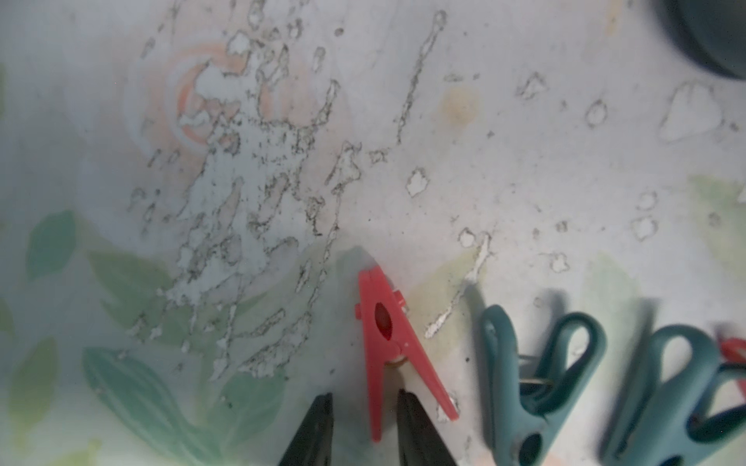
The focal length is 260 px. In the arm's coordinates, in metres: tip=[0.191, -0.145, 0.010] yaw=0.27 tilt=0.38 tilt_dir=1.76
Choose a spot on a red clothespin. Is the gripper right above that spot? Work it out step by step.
Red clothespin: pixel (383, 334)
Going straight down, the gripper lands at: (365, 396)
Error right in the image ≈ 0.007 m
Error up in the image ≈ 0.024 m
Image right, in the arm's axes = (cos(yaw), sin(yaw)) = (cos(0.27), sin(0.27)) = (0.964, 0.267)
Image up, in the arm's axes = (-sin(yaw), cos(yaw)) = (-0.267, 0.964)
Move = error right · image right + error up · image up = 0.007 · (0.964, 0.267) + 0.024 · (-0.267, 0.964) = (0.000, 0.025) m
New position = tip + move = (0.191, -0.145) + (0.000, 0.025) = (0.191, -0.120) m
Length of the move = √(0.000² + 0.025²) = 0.025 m
Lined up (within 0.02 m)? 0.025 ≥ 0.02, so no
